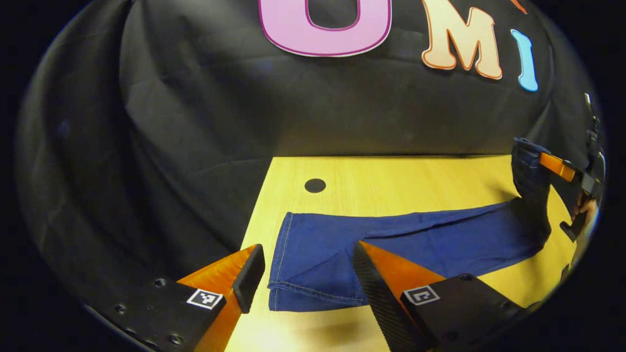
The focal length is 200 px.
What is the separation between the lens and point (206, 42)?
317 mm

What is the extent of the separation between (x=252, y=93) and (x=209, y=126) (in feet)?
0.580

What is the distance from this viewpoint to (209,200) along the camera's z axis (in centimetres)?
66.4

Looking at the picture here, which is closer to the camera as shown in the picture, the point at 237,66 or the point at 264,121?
the point at 237,66

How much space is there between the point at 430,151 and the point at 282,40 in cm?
54.6

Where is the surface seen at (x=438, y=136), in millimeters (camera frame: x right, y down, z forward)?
(379, -127, 506)

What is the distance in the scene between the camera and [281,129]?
51.3 cm

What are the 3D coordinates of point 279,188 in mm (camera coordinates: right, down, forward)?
(-85, 37, 500)

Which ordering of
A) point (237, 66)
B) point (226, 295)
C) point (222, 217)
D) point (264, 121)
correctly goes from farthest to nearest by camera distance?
point (222, 217) > point (264, 121) > point (237, 66) > point (226, 295)

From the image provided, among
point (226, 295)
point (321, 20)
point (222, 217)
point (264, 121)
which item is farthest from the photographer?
point (222, 217)

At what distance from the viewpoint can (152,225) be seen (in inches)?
18.93

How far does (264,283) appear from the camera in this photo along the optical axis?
11.46 inches

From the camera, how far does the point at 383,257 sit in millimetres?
116

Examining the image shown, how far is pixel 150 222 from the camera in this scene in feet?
1.555

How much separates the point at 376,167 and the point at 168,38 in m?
0.704

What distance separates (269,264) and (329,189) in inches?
9.77

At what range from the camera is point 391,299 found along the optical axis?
75 mm

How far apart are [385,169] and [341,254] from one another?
30.8 centimetres

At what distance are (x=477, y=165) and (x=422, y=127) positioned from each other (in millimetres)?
280

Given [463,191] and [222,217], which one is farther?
[222,217]

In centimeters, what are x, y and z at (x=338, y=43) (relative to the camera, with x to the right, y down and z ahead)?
(5.6, -31.7, 33.6)

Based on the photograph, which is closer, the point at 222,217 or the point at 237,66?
the point at 237,66

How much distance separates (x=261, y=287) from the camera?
0.286 m
